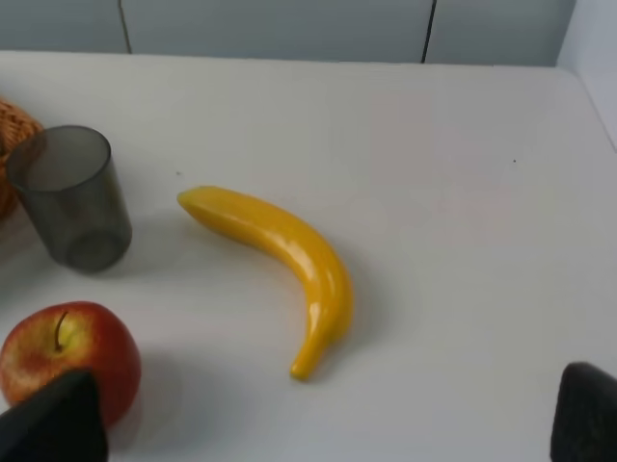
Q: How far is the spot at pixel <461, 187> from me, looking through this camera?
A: 20.5 in.
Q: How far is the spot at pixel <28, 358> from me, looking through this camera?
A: 13.1 in.
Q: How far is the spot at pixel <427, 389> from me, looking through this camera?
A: 15.5 in.
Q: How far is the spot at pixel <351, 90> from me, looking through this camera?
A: 24.0 in.
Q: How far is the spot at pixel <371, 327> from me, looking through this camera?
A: 16.7 in.
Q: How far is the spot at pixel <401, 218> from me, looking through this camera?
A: 19.5 in.
